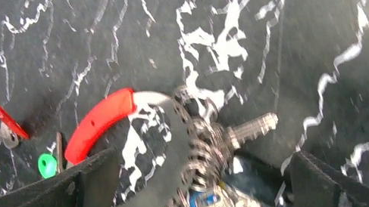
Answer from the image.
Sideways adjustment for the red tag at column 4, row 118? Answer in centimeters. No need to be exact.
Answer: left by 16 cm
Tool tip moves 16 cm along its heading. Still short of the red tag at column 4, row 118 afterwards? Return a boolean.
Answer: false
